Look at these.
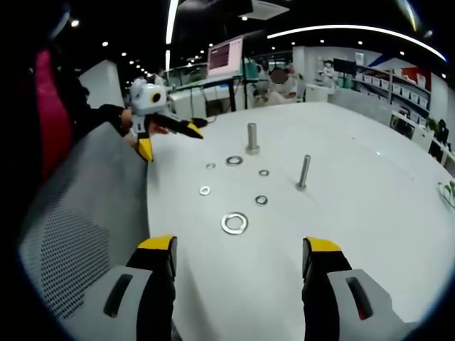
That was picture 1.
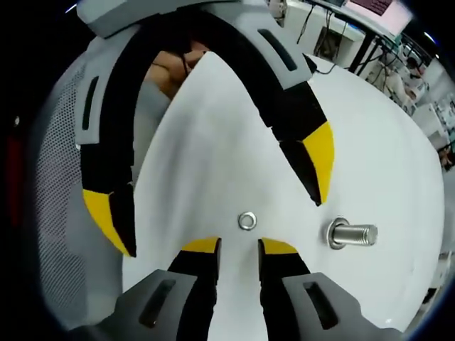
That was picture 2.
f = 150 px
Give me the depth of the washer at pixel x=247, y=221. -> 14.5 centimeters
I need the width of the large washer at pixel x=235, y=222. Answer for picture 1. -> 3.5 centimeters
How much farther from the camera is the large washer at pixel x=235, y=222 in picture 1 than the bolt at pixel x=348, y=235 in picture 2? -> 9.4 centimeters
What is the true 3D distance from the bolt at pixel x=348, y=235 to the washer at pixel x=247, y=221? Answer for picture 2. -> 10.3 centimeters
